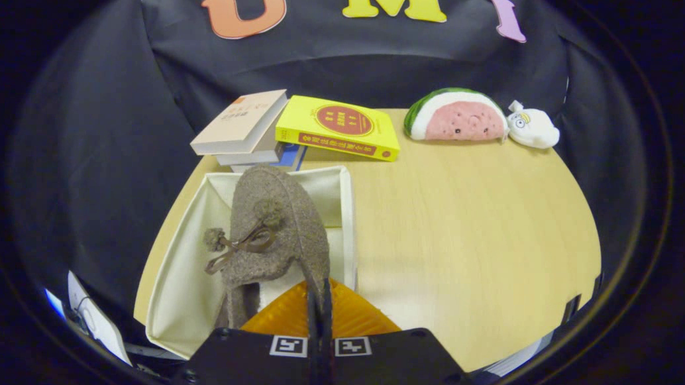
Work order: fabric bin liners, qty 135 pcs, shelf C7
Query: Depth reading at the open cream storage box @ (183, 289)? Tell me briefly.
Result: Depth: 17.4 cm.
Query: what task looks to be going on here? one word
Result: Tidying
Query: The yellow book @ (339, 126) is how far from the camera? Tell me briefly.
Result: The yellow book @ (339, 126) sits about 44.3 cm away.
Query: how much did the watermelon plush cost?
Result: Can't tell its price from the photo.
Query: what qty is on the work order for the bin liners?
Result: The quantity is 135 pcs.
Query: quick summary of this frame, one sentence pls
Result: A gripper's-eye view of a wooden table with a brown shoe at a cream fabric box, plus some books and two plush toys near the back.
